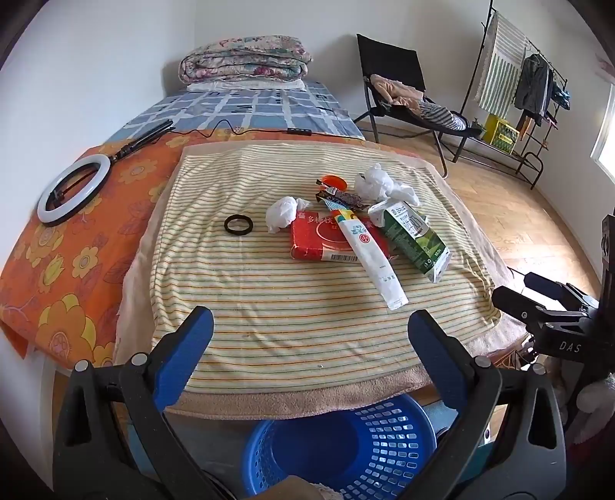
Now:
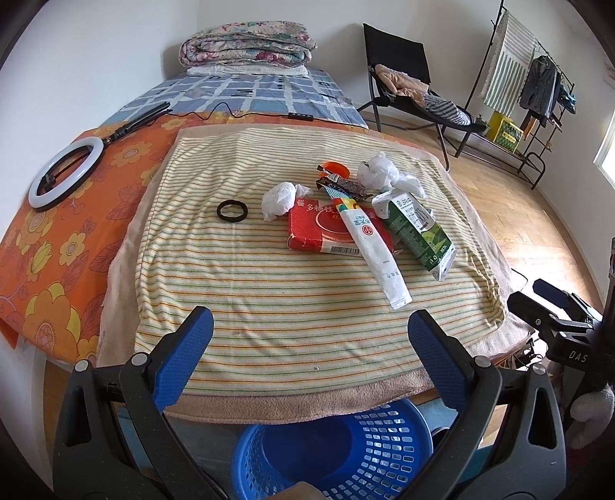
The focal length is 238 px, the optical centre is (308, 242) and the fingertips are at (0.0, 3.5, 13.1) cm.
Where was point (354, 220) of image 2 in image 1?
[351, 229]
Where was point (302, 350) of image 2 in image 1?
[307, 349]
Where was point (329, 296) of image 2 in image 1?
[331, 300]
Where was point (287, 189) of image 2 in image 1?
[289, 203]
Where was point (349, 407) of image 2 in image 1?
[352, 402]
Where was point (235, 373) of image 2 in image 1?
[246, 372]
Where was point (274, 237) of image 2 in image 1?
[278, 248]
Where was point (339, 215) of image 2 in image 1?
[337, 226]
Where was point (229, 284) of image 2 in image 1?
[238, 292]
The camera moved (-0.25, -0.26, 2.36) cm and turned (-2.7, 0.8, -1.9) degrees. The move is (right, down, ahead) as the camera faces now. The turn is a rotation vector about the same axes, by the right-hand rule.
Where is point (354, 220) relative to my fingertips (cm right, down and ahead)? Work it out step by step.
Match in image 1: (351, 229)
Lens distortion: small
Without the rotation = (351, 229) rotated by (2.7, -0.8, 1.9) degrees = (348, 219)
Parallax in x = 348 − 354 = -6 px, too small to triangulate
Depth by eye ≈ 28.5 cm
Right of the camera = (x − centre x) × depth / focal length = (354 − 308) × 28.5 / 238 = 5.5 cm
Down from the camera = (y − centre y) × depth / focal length = (220 − 242) × 28.5 / 238 = -2.6 cm
From the fingertips = (right, down, depth) − fingertips = (5.5, -2.6, 28.5) − (0.0, 3.5, 13.1) = (5.5, -6.1, 15.4) cm
Between the fingers? no
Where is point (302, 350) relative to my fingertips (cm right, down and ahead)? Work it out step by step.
Match in image 1: (307, 349)
Lens distortion: small
Without the rotation = (307, 349) rotated by (2.7, -0.8, 1.9) degrees = (300, 336)
Parallax in y = 336 − 350 = -14 px
Pixels from centre = 336 − 242 = 94 px
Depth = (focal length × move down − pixels from centre × move ahead) / parallax = (238 × (-0.26) − 94 × 2.36) / (-14) = (-61.88 − 221.84) / (-14) = -283.72 / (-14) = 20.3 cm
Right of the camera ≈ -0.6 cm
Down from the camera ≈ 10.0 cm
From the fingertips = (right, down, depth) − fingertips = (-0.6, 10.0, 20.3) − (0.0, 3.5, 13.1) = (-0.6, 6.5, 7.2) cm
Between the fingers? no
